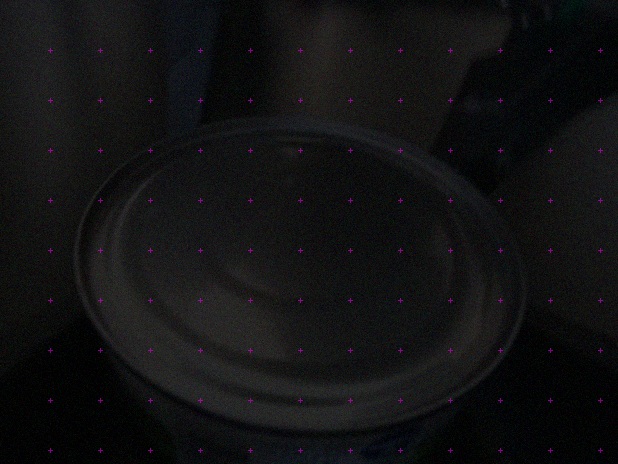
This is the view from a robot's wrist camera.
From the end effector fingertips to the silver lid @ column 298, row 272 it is 0.030 metres.
